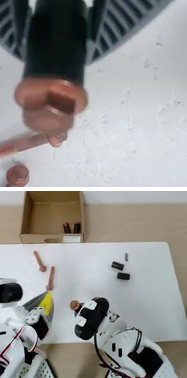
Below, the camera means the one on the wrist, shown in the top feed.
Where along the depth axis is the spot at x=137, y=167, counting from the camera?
21.4 cm

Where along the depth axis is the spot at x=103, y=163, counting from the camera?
21.5 cm

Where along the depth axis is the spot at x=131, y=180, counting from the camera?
20.8 cm

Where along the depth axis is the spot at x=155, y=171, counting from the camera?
21.2 cm

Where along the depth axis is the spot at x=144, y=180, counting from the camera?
20.8 cm

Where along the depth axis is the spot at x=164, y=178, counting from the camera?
20.9 cm

